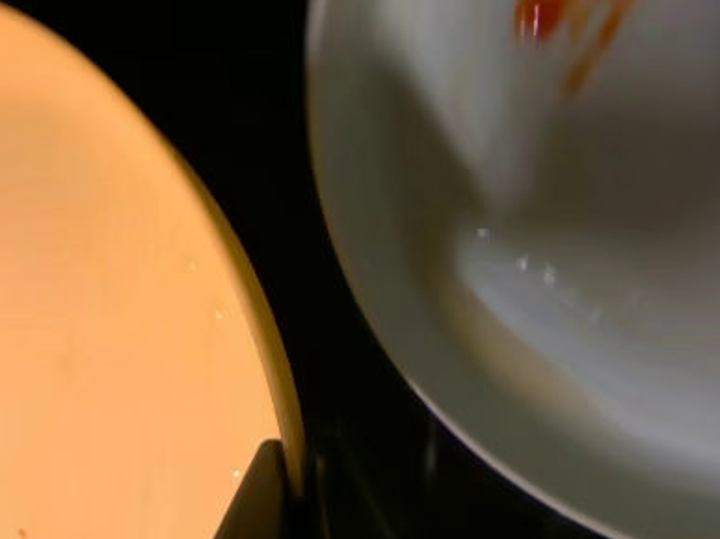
<question>The surface at (698, 398) — depth, in inches?</question>
<answer>5.4 inches.</answer>
<question>Using depth, how far is the surface at (711, 294) from the surface at (67, 259), in inches?</question>
<answer>5.3 inches.</answer>
<question>Let me know the depth of the surface at (711, 294). [inches]</question>
<answer>5.2 inches.</answer>
<question>Q: distance between the surface at (523, 186) and the surface at (192, 370), in inches?</question>
<answer>3.1 inches.</answer>
<question>How far into the scene is the surface at (58, 344), counting from the camera, in inches?</question>
<answer>5.0 inches.</answer>
<question>How far back from the lens is the surface at (79, 432), in inches?</question>
<answer>5.0 inches.</answer>
